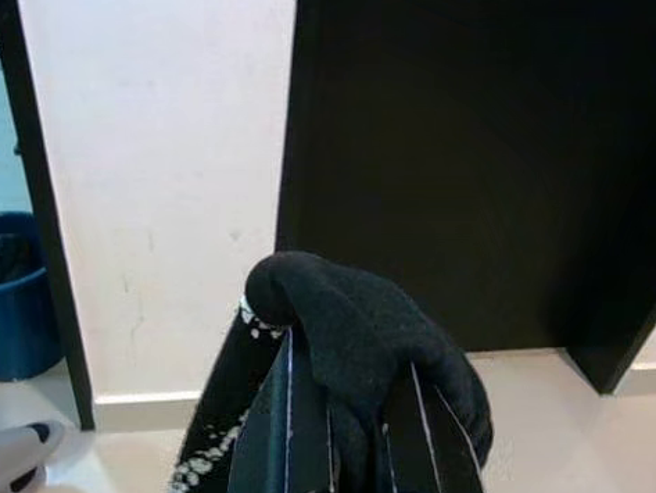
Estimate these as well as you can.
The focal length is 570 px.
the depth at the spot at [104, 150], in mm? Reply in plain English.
Along the camera's viewing axis, the spot at [104, 150] is 759 millimeters out.
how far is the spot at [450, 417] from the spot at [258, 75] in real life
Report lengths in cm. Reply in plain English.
As the crow flies, the spot at [258, 75] to the spot at [450, 417] is 72.2 centimeters.
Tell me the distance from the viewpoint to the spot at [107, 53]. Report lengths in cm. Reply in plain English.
From where the picture was taken, the spot at [107, 53] is about 68.7 centimeters away.
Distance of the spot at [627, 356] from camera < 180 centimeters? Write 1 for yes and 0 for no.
1
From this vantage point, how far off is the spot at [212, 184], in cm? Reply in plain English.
The camera sees the spot at [212, 184] at a depth of 82.3 centimeters.
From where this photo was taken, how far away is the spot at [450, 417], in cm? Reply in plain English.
Measured from the camera, the spot at [450, 417] is 7.9 centimeters away.
